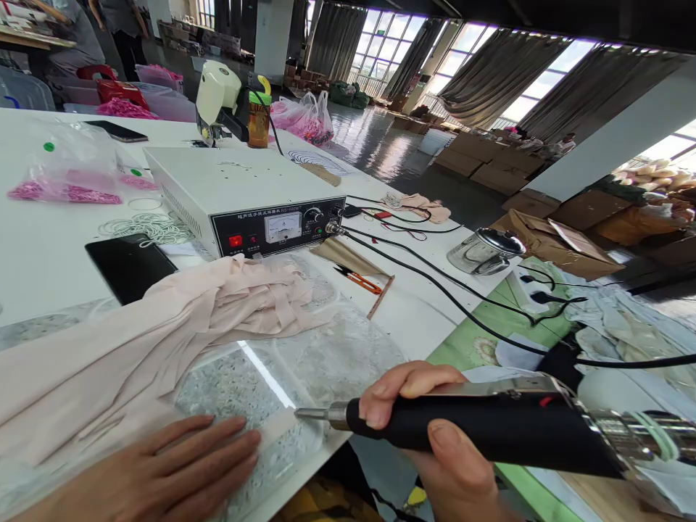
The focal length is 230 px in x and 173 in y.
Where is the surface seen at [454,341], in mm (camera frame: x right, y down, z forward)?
(205, 211, 482)

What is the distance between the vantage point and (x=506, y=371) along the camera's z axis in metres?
0.463

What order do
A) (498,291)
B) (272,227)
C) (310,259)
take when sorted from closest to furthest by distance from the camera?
1. (272,227)
2. (310,259)
3. (498,291)

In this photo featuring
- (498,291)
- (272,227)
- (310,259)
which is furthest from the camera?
(498,291)

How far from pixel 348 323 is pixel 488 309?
44.6 centimetres

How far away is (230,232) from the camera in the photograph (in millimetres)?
295

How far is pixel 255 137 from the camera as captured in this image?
2.450 ft

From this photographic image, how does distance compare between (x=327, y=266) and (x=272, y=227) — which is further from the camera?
(x=327, y=266)

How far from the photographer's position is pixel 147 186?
0.425 metres

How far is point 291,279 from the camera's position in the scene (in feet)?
1.132

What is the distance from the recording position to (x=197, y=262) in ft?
1.087

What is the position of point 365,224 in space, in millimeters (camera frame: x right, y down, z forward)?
(42, -128, 608)

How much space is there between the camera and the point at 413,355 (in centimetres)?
34.1

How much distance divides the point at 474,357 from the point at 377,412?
40.3cm

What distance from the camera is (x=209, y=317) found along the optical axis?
22.8cm

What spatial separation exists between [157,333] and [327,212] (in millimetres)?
343

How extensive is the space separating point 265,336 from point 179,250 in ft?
0.773

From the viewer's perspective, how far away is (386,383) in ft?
0.541

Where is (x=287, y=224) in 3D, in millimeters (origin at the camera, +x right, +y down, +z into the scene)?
(-100, -79, 359)

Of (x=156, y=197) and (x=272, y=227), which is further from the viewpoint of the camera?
(x=156, y=197)

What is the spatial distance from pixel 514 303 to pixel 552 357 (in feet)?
0.617

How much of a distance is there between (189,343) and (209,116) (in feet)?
2.460
